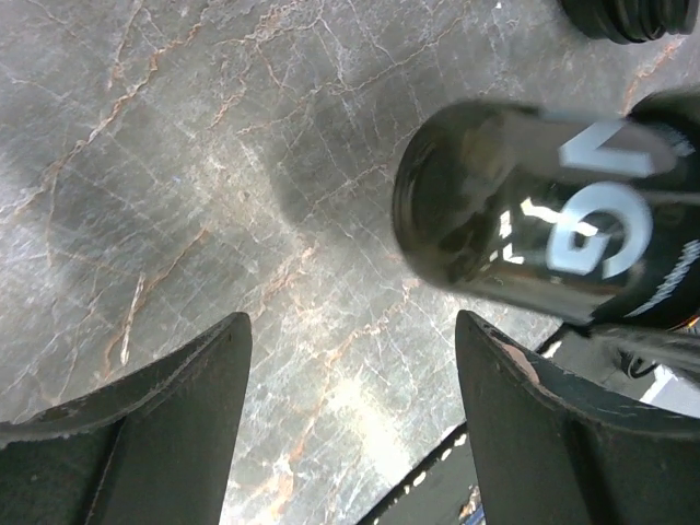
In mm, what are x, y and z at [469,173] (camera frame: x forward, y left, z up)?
(139, -35, 26)

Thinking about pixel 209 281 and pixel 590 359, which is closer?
pixel 209 281

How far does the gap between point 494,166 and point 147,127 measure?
0.381 ft

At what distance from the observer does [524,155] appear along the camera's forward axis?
137 millimetres

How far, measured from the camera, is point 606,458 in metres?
0.058

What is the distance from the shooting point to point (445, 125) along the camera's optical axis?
150 mm

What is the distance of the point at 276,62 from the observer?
18.0 cm

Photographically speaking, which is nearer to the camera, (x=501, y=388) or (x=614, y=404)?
(x=614, y=404)

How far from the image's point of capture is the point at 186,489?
92mm

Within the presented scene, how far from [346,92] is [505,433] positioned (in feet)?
0.491

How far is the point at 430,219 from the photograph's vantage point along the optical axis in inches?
5.74

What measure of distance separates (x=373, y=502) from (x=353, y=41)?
0.226 m

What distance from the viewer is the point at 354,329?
222 mm

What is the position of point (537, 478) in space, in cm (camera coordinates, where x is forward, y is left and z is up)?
(8.0, -3.2, -3.7)

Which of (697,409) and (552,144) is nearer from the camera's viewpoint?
(552,144)

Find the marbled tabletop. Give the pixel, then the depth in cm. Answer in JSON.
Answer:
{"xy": [105, 163], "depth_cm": 15.8}

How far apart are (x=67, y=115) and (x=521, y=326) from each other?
9.84 inches

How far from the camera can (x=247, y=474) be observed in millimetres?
209
